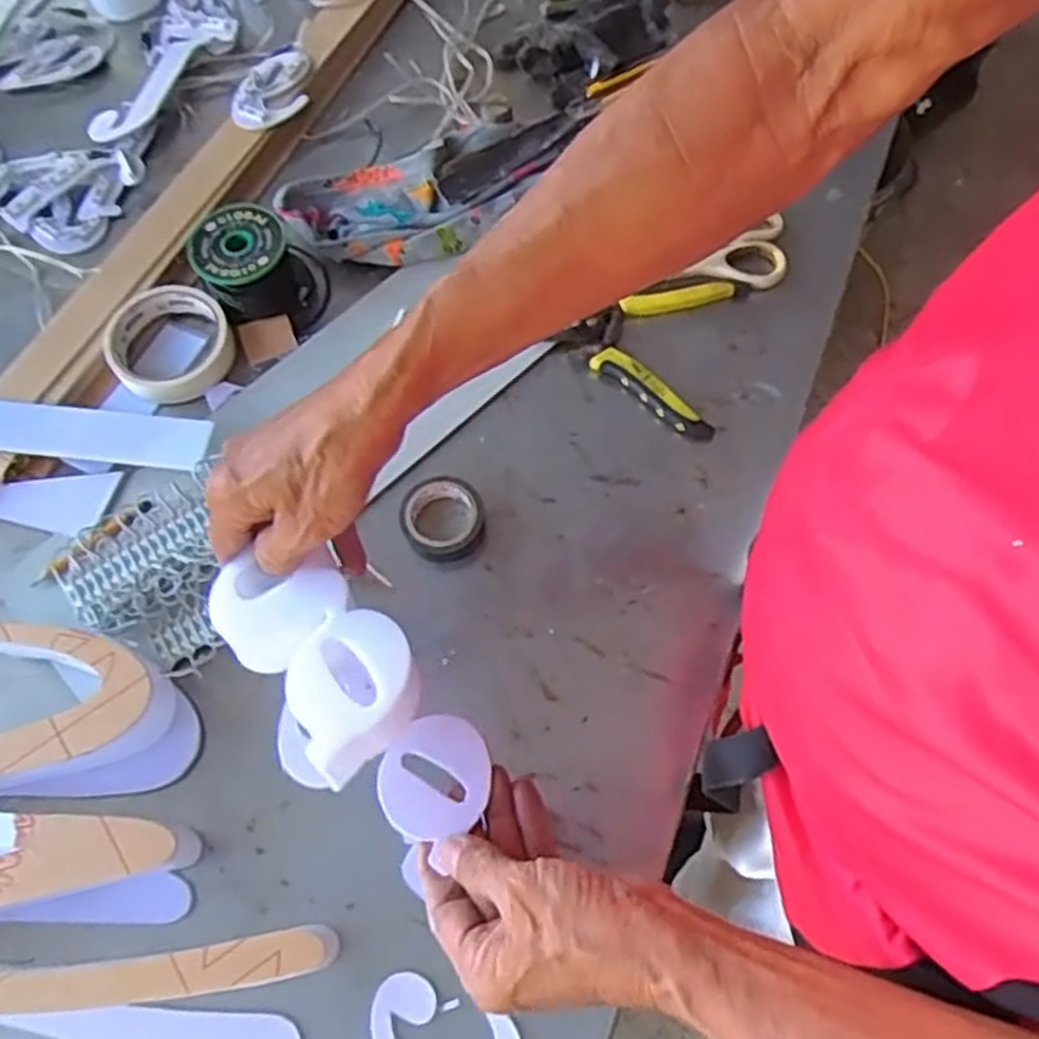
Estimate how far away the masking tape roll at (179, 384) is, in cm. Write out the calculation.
Endpoints: (102, 345), (236, 345)
True span ≈ 10.0 cm
Span in the image = 236 - 102 = 134 px
Focal length ≈ 860 px
Depth = focal length · true span / span in the image = 860 · 10.0 / 134 = 64.2 cm
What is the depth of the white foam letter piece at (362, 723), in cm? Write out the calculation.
Endpoints: (218, 573), (479, 825)
True span ≈ 18.9 cm
Span in the image = √((479 - 218)² + (825 - 573)²) = 363 px
Depth = focal length · true span / span in the image = 860 · 18.9 / 363 = 44.8 cm
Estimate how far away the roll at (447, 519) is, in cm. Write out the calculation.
Endpoints: (442, 476), (442, 563)
True span ≈ 5.9 cm
Span in the image = 563 - 476 = 87 px
Depth = focal length · true span / span in the image = 860 · 5.9 / 87 = 58.3 cm
